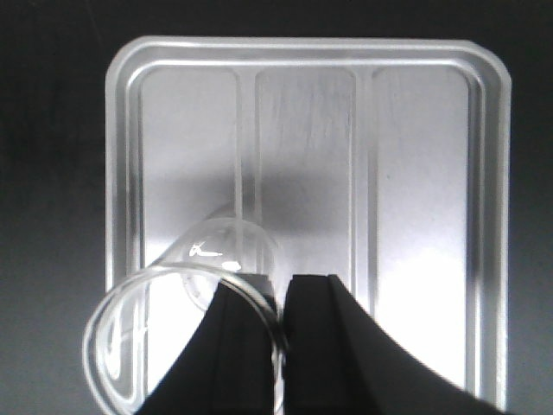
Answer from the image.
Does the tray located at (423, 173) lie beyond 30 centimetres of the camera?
No.

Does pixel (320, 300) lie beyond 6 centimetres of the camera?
Yes.

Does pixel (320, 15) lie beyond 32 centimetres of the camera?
No.

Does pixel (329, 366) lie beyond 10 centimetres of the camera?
No.

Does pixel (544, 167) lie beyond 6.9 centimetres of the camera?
Yes.

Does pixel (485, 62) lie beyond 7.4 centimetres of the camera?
Yes.

